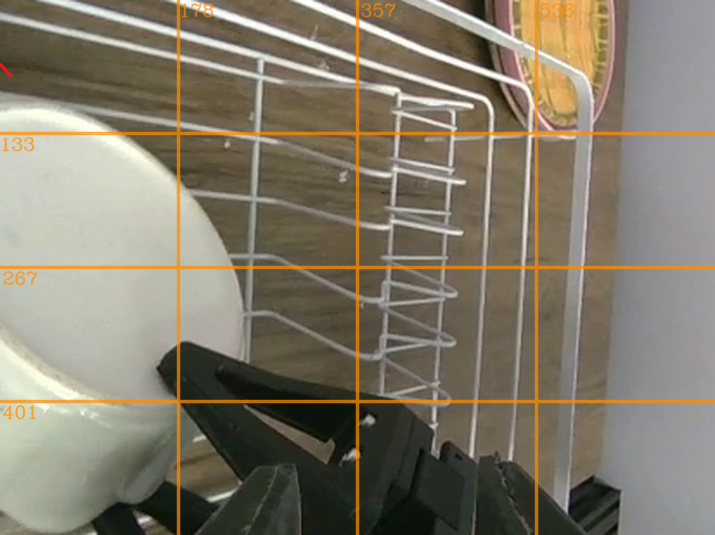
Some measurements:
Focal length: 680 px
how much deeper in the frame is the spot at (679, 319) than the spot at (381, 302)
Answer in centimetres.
That's about 32.1cm.

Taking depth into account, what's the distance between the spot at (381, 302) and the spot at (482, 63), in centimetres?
Roughly 21.8cm in a straight line.

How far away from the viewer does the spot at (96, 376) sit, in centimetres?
Roughly 18.4cm from the viewpoint.

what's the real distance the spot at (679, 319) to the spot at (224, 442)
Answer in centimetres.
Around 71.6cm.

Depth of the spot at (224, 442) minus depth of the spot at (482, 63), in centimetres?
Approximately -34.2cm.

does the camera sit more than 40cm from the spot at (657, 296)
yes

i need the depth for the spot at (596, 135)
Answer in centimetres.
The spot at (596, 135) sits about 70.7cm away.

